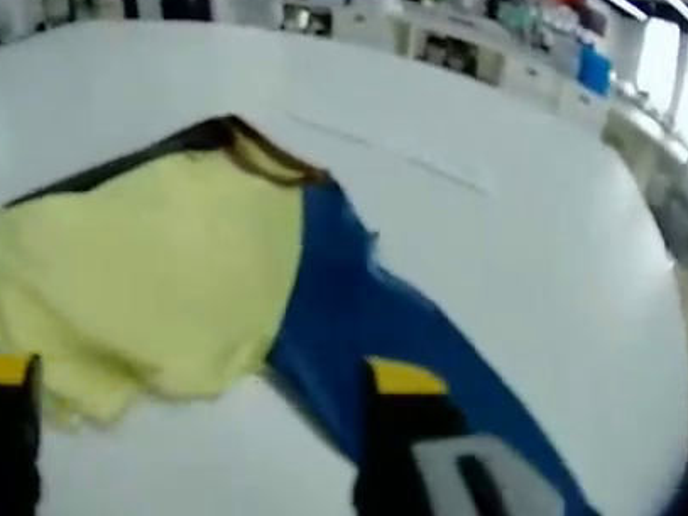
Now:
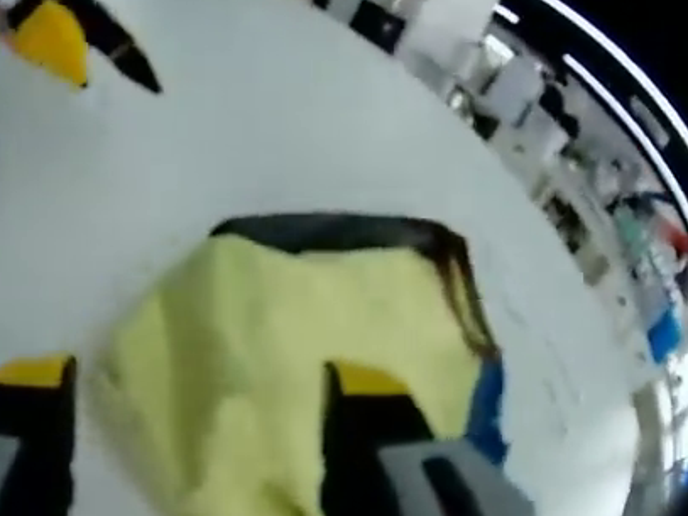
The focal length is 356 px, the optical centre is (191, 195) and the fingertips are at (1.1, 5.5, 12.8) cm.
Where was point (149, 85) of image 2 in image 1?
out of view
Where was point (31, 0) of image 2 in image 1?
out of view
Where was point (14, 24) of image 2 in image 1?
out of view
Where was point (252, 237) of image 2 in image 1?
[44, 194]
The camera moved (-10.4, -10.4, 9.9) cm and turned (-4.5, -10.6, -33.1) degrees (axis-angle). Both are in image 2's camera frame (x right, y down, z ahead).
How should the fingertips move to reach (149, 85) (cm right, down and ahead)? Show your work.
Same point in image 1: out of view, so can't triangulate
Estimated depth: about 28.3 cm
Right of the camera: about -3.5 cm
Down from the camera: about -9.1 cm
Offset = (right, down, depth) - fingertips = (-3.5, -9.1, 28.3) - (1.1, 5.5, 12.8) = (-4.6, -14.6, 15.5) cm
Would the fingertips close on that exact spot? no
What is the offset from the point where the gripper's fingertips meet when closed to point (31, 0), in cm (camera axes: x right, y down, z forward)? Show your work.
Same point in image 1: out of view, so can't triangulate
Estimated depth: about 15.5 cm
Right of the camera: about -8.5 cm
Down from the camera: about -10.4 cm
Offset = (right, down, depth) - fingertips = (-8.5, -10.4, 15.5) - (1.1, 5.5, 12.8) = (-9.6, -15.9, 2.7) cm
Would the fingertips close on that exact spot? no
